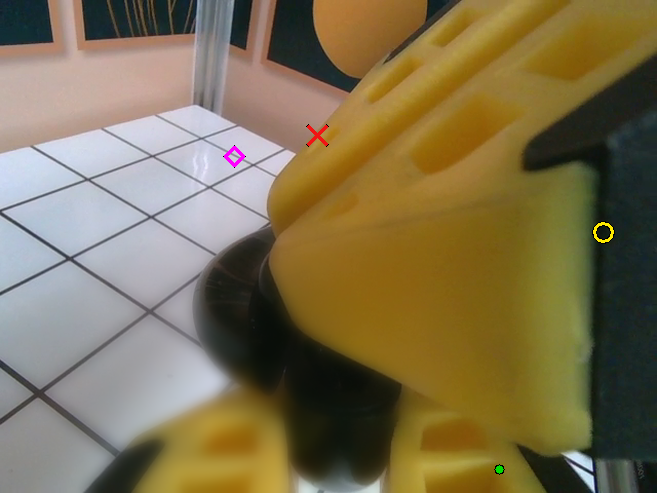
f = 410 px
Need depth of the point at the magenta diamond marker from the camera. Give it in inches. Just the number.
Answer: 24.3
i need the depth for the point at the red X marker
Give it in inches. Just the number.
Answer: 2.7
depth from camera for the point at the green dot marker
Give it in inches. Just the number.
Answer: 2.2
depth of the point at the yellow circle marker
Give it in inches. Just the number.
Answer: 1.1
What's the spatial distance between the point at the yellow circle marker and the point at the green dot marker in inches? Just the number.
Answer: 1.7
